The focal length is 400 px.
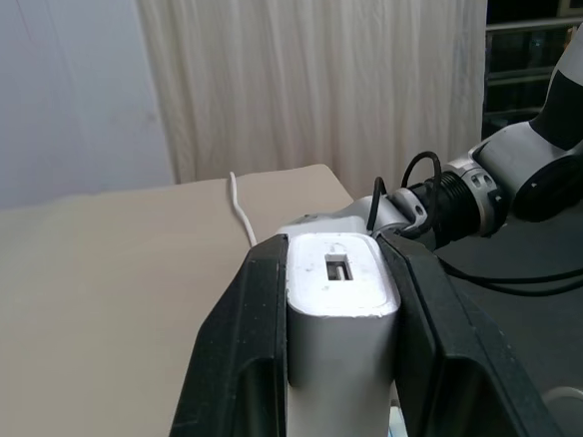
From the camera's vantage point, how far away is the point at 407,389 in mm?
70

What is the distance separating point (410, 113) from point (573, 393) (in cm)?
131.2

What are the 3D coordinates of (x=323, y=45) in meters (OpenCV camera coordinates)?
(0.111, -0.588, 1.320)

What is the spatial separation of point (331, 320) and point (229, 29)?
1.392 m

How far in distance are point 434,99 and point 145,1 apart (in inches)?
42.06

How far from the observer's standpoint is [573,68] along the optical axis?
272 millimetres

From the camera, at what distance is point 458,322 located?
2.47 inches

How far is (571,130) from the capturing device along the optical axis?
0.927 feet

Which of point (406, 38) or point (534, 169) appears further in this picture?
point (406, 38)

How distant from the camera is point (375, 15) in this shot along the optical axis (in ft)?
4.272

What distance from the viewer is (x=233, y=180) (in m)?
0.703

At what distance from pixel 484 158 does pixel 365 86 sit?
3.818ft

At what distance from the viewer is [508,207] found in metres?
0.310

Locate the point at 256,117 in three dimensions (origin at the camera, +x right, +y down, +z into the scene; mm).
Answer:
(-125, -365, 1409)

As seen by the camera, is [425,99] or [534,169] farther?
[425,99]

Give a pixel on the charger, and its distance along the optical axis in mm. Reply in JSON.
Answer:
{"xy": [337, 286], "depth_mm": 77}

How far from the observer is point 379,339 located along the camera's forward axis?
2.83 inches

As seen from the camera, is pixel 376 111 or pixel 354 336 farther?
pixel 376 111
